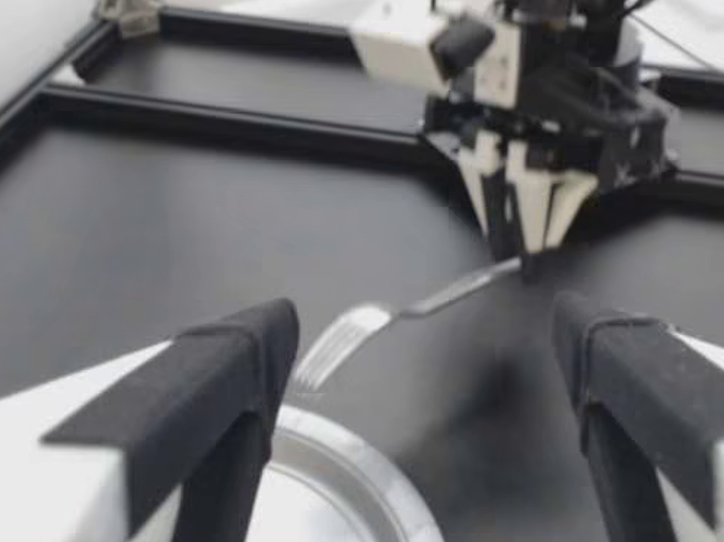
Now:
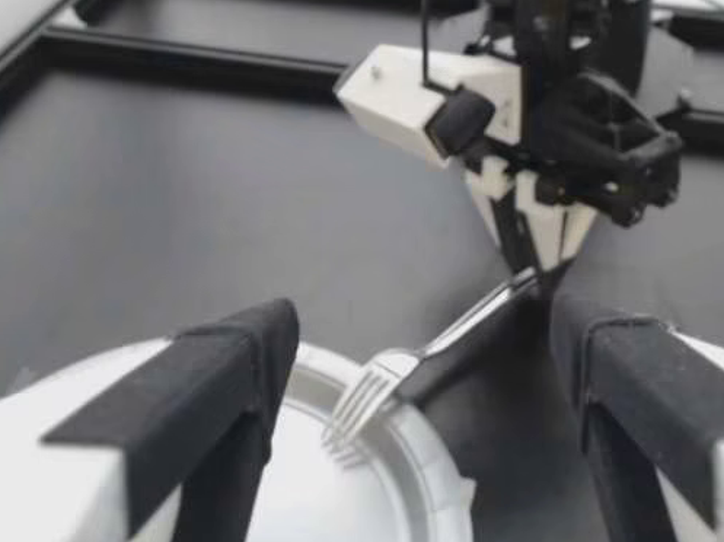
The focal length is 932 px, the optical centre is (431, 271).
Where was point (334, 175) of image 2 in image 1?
[325, 235]
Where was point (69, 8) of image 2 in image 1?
[68, 64]
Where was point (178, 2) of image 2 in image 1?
[176, 59]
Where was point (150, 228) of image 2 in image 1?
[143, 287]
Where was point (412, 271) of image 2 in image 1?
[401, 333]
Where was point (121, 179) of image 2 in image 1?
[115, 238]
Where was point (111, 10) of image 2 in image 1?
[109, 68]
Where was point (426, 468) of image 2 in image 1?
[413, 537]
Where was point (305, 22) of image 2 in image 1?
[300, 80]
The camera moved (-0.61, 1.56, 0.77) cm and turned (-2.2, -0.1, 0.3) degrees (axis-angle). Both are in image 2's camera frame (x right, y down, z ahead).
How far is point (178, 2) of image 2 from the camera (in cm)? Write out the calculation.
Match in image 1: (176, 59)
Lens distortion: small
With the camera's turn undone = (176, 59) rotated by (2.2, 0.1, -0.3) degrees = (174, 22)
Parallax in y = 22 − 2 = 20 px
Pixels from centre = 22 − 271 = -249 px
Depth = (focal length × move down − pixels from centre × move ahead) ÷ parallax = (932 × 1.56 − (-249) × 0.77) ÷ 20 = (1453.92 − (-191.73)) ÷ 20 = 1645.65 ÷ 20 = 82.3 cm
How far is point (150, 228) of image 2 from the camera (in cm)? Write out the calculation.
Match in image 1: (143, 287)
Lens distortion: small
With the camera's turn undone = (143, 287) rotated by (2.2, 0.1, -0.3) degrees = (145, 253)
Parallax in y = 253 − 228 = 25 px
Pixels from centre = 253 − 271 = -18 px
Depth = (focal length × move down − pixels from centre × move ahead) ÷ parallax = (932 × 1.56 − (-18) × 0.77) ÷ 25 = (1453.92 − (-13.86)) ÷ 25 = 1467.78 ÷ 25 = 58.7 cm
